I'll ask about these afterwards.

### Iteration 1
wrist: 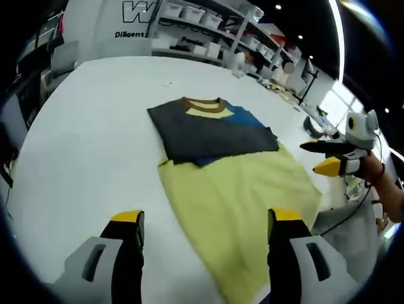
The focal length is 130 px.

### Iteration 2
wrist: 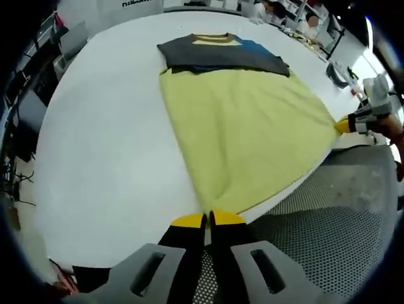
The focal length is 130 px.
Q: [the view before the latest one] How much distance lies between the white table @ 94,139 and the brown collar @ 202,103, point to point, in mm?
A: 288 mm
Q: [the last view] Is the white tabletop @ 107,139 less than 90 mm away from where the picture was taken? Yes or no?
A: No
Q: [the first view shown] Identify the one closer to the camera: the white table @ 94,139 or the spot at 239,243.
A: The spot at 239,243
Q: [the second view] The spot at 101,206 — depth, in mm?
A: 116 mm
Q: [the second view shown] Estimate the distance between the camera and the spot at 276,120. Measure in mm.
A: 191 mm
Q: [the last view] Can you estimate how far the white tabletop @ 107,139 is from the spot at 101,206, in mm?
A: 88 mm
